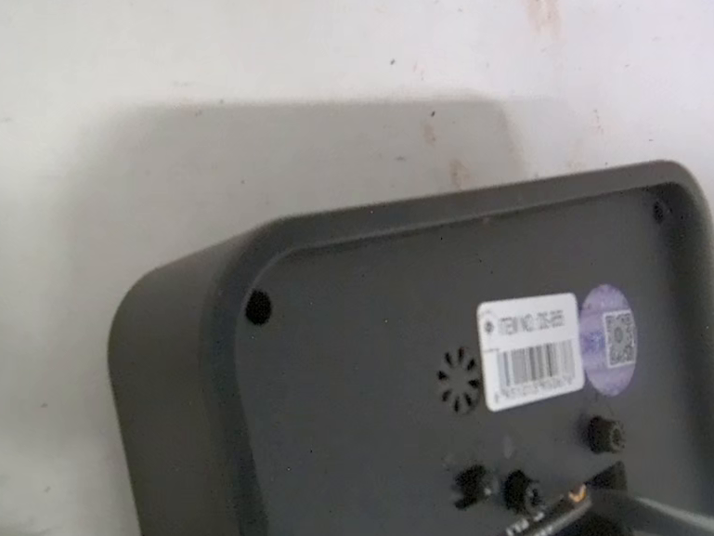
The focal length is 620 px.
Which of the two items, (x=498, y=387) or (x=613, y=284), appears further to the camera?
(x=613, y=284)

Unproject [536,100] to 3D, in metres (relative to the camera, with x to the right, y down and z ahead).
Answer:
(0.051, -0.046, 0.208)

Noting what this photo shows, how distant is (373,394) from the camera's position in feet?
0.348

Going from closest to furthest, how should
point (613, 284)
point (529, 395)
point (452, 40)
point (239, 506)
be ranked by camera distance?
1. point (239, 506)
2. point (529, 395)
3. point (613, 284)
4. point (452, 40)

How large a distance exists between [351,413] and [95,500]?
50 mm

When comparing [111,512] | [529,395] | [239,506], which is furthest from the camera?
[529,395]

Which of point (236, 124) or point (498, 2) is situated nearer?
point (236, 124)

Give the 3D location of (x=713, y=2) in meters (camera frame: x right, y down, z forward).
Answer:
(0.142, -0.101, 0.300)

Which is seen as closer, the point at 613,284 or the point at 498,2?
the point at 613,284

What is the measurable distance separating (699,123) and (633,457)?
17.3 centimetres

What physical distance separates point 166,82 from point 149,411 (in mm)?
63

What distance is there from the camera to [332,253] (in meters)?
0.105

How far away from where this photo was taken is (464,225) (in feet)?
0.416

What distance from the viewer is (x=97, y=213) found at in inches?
4.34

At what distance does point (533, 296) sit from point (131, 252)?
8.2 cm

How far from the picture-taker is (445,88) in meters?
0.180

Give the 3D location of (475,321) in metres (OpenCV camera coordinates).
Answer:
(0.021, 0.010, 0.124)

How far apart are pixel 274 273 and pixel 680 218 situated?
4.65 inches

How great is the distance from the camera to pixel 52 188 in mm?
105

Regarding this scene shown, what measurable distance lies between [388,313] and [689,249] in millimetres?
98

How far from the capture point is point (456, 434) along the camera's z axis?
0.118m

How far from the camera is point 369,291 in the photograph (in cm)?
10.9

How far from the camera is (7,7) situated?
0.340 feet
